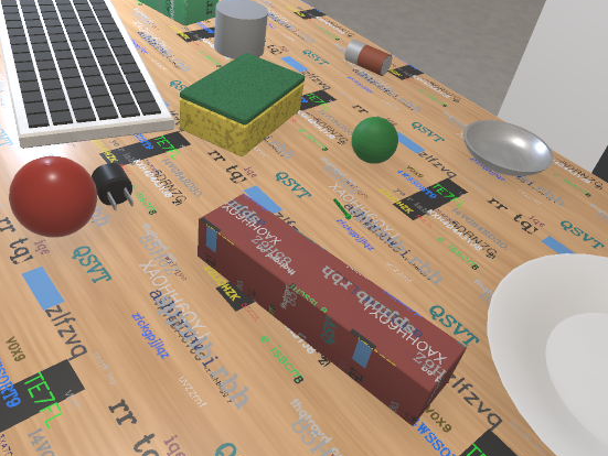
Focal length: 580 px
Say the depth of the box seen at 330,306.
~35.0 cm
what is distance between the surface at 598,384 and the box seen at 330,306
~18.7 cm
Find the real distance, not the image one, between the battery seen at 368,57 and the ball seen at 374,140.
~19.7 cm
